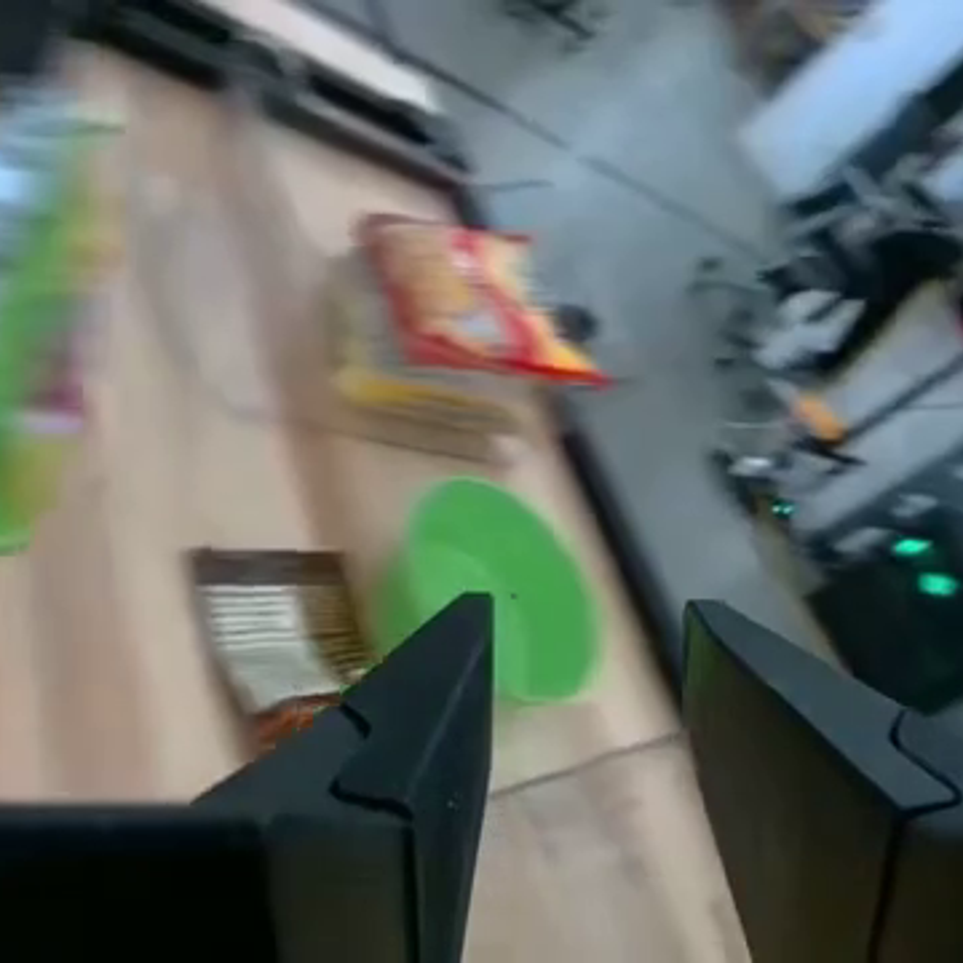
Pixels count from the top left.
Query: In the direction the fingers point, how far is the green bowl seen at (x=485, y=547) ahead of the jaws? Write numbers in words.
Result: Three hundred thirty millimetres
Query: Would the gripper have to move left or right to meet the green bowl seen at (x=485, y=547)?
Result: Left
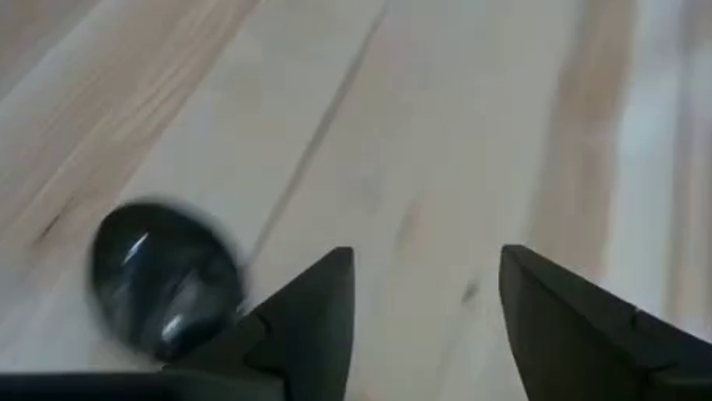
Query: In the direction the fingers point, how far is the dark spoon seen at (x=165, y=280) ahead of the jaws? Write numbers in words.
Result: Twenty-four millimetres
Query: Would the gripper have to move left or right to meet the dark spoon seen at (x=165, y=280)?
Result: Left
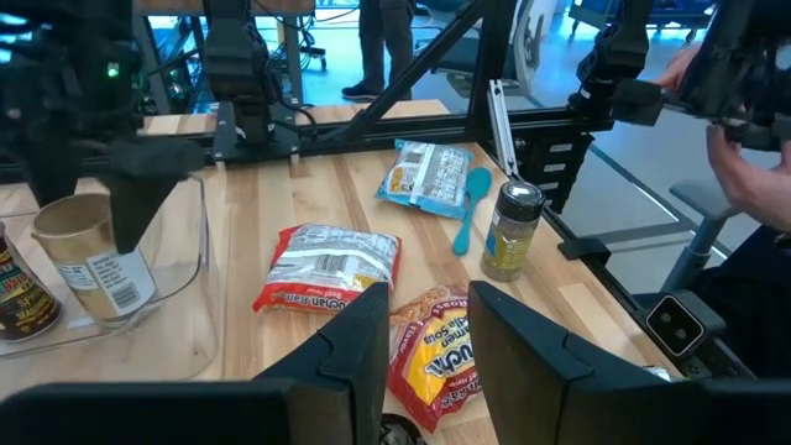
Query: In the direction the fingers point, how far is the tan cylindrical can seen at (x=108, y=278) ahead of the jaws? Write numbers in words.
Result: One hundred ninety-six millimetres
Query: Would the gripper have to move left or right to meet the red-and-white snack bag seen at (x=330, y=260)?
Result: Left
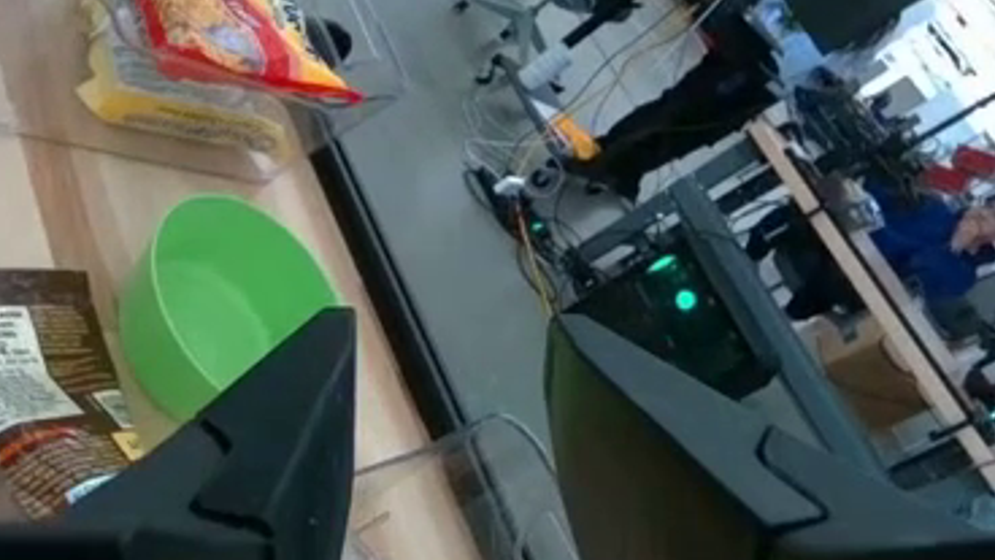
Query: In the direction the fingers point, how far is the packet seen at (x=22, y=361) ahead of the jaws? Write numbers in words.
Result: Two hundred thirteen millimetres
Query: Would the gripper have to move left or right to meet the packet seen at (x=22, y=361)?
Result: Left
